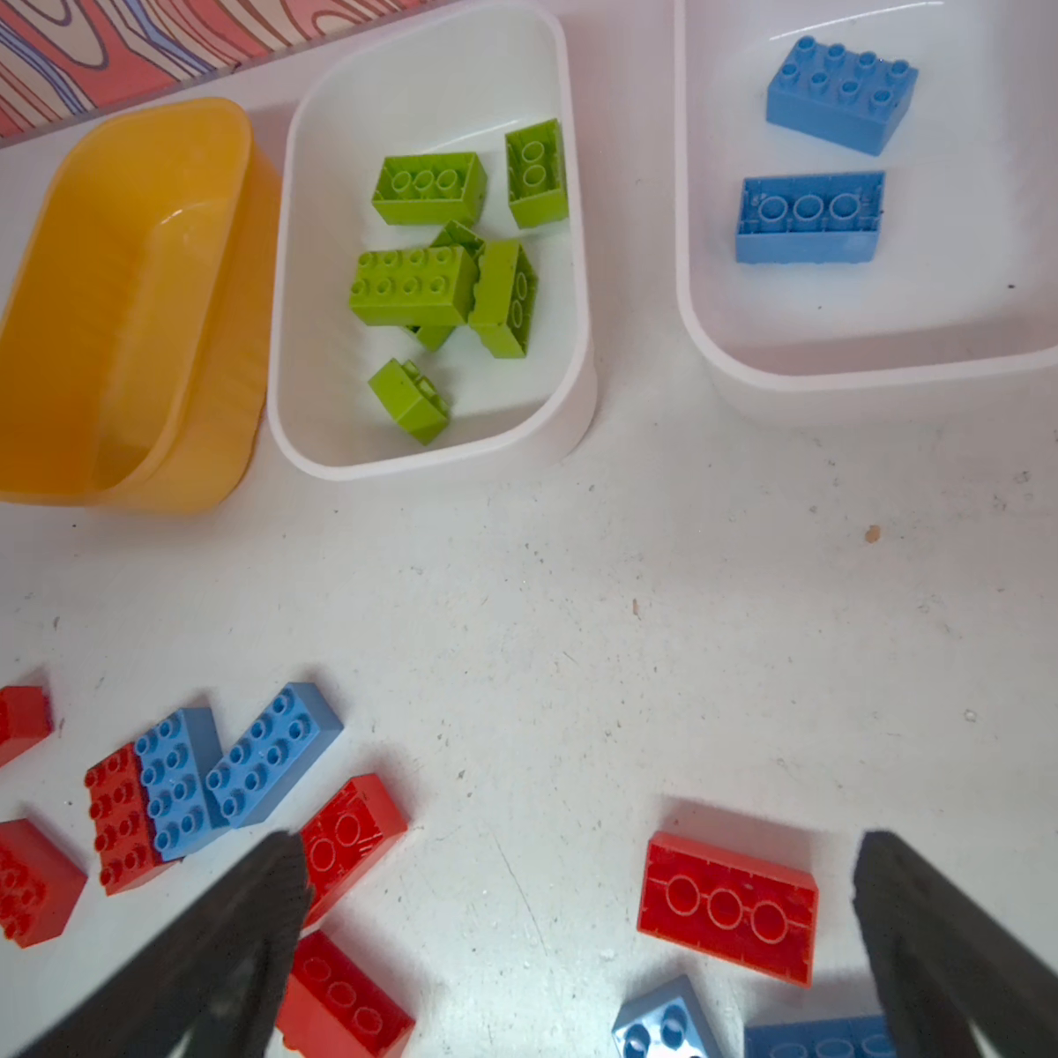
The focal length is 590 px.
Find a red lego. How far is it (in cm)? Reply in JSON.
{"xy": [756, 901], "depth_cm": 22.5}
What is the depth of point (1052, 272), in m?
0.254
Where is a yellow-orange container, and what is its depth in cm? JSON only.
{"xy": [122, 394], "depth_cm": 41.3}
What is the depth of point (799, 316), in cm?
29.2
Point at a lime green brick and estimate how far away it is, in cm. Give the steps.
Location: (433, 189)
Endpoints: (428, 154), (430, 223)
Size in the image = √((430 − 428)² + (223 − 154)²) = 69 px
Real size ≈ 4.2 cm
Depth = focal length × real size ÷ size in the image = 590 × 4.2 ÷ 69 = 35.9 cm
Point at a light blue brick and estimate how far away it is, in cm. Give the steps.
Location: (298, 725)
Endpoints: (246, 733), (298, 778)
Size in the image = √((298 − 246)² + (778 − 733)²) = 69 px
Real size ≈ 3.4 cm
Depth = focal length × real size ÷ size in the image = 590 × 3.4 ÷ 69 = 29.1 cm
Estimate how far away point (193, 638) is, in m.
0.350
